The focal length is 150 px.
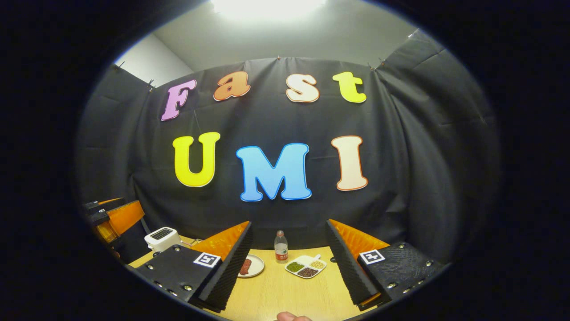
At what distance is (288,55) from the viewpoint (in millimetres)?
768

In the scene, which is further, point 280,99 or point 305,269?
point 280,99

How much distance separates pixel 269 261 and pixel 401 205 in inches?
30.67

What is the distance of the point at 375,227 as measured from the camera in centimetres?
61.5

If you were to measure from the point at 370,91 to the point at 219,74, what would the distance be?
0.998m

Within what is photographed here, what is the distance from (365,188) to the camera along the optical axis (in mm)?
651

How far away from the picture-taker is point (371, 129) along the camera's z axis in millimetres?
670

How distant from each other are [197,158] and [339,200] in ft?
2.591

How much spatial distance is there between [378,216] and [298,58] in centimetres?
123.1

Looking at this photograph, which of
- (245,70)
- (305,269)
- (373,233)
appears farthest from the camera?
(245,70)

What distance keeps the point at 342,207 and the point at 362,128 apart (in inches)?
19.10

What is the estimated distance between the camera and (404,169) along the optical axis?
0.595 meters

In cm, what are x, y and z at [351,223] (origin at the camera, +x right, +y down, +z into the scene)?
(35.4, 36.0, 64.9)

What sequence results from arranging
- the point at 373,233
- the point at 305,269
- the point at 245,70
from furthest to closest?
the point at 245,70 → the point at 373,233 → the point at 305,269

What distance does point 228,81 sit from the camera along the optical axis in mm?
708

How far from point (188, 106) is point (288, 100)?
632 mm

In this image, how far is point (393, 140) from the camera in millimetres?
628

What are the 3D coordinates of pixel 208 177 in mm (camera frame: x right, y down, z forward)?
(-398, 76, 653)

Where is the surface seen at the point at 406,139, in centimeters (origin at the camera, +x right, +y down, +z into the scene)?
(71.0, -16.2, 60.4)

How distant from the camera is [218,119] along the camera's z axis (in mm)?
680

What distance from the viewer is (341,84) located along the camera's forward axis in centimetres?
70.5

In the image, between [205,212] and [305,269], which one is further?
[205,212]
